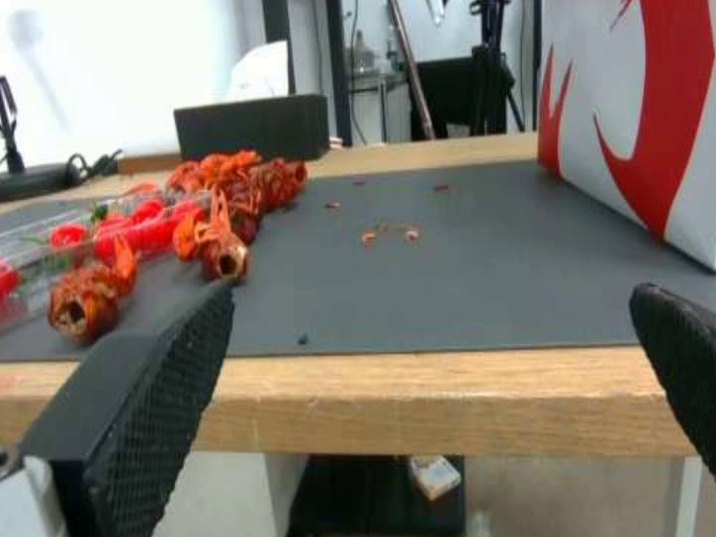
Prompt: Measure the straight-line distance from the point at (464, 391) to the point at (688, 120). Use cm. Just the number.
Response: 17.7

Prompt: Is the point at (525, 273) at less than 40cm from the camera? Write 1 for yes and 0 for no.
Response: 1

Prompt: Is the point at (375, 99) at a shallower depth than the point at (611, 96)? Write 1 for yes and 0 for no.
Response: 0

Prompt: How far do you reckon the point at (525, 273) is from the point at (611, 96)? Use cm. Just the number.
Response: 12.7

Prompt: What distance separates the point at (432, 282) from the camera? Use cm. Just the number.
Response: 28.3

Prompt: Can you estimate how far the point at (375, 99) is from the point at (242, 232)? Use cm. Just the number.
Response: 160.4

